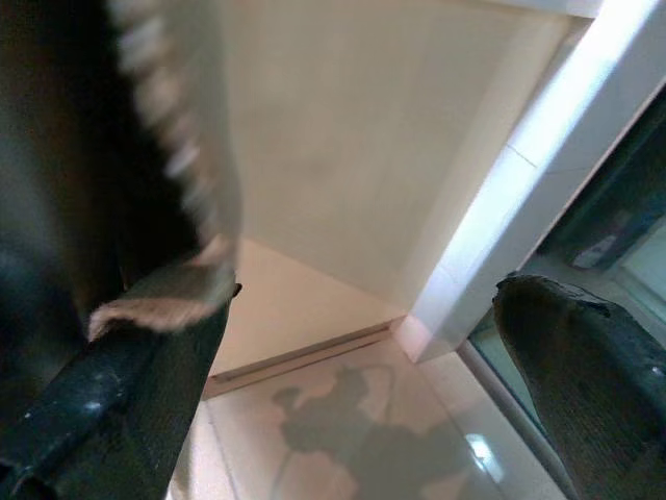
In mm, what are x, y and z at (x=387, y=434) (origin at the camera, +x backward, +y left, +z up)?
(-881, -115, -397)

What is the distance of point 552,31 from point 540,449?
79.9cm

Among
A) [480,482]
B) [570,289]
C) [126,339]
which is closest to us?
[126,339]

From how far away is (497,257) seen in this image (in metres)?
0.785

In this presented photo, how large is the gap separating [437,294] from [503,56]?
1.578 ft

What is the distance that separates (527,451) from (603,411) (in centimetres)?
101.4

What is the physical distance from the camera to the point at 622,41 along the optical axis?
0.515 m

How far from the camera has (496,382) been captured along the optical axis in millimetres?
935

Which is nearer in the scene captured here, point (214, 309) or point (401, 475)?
point (214, 309)

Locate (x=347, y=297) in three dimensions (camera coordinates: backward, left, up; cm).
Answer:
(-82.1, -2.8, -10.2)

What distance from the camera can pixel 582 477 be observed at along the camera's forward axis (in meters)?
0.075

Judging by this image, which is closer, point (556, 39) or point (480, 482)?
point (556, 39)

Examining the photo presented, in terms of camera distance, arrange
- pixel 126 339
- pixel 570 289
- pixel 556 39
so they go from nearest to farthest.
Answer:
pixel 126 339, pixel 570 289, pixel 556 39

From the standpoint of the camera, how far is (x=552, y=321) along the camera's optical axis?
0.262ft

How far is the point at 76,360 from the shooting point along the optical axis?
0.061 meters

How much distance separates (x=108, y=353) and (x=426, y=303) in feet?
2.886

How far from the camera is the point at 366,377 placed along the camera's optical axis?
0.953 metres

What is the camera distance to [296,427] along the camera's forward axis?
0.855 m

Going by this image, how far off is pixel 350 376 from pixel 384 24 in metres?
0.736

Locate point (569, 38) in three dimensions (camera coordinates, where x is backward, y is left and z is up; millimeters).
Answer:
(-551, -311, 271)

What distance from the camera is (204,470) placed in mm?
772

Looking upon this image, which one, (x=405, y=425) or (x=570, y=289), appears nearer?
(x=570, y=289)

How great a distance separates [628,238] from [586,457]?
3.914ft
